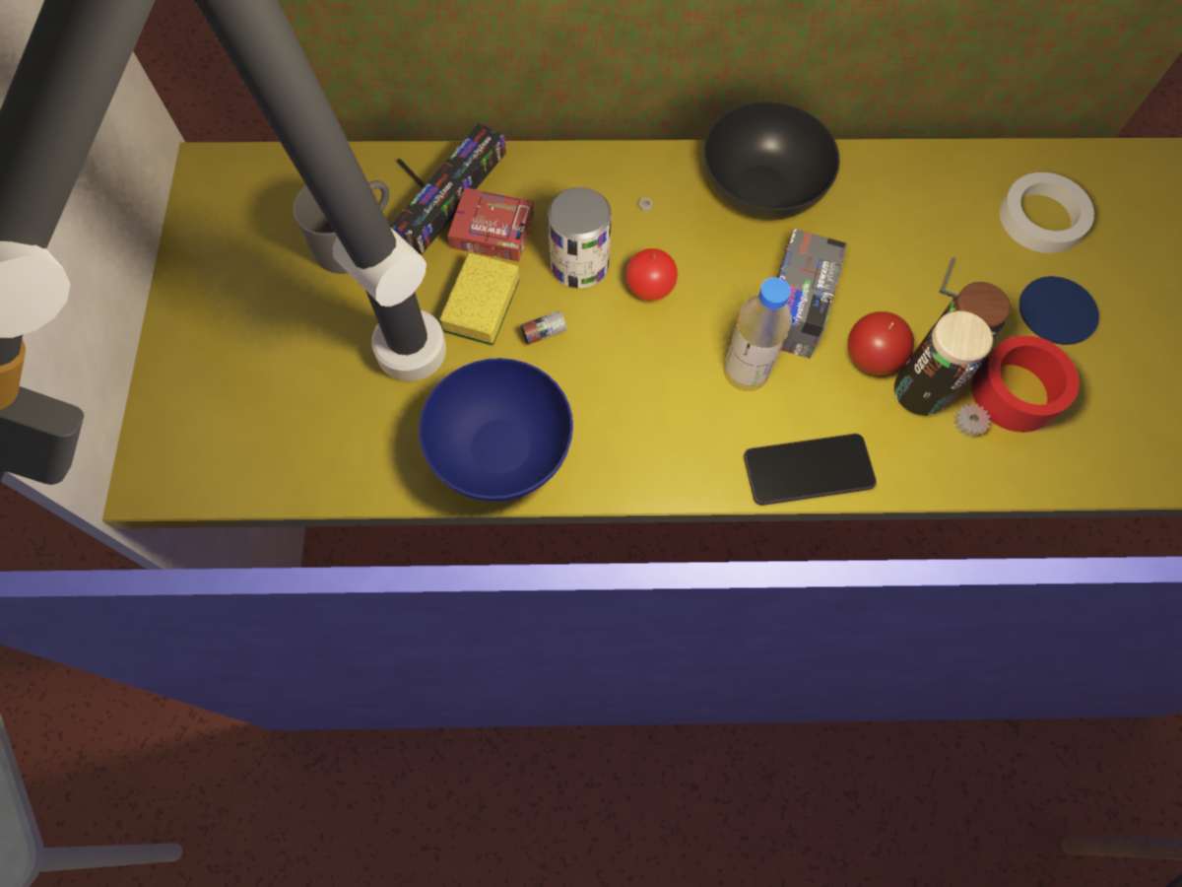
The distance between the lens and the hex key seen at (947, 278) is one thousand one hundred thirty-four millimetres.
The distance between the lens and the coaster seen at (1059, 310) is one thousand one hundred nineteen millimetres.
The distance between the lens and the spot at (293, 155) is seven hundred twenty-one millimetres.
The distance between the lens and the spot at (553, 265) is one thousand one hundred twelve millimetres.
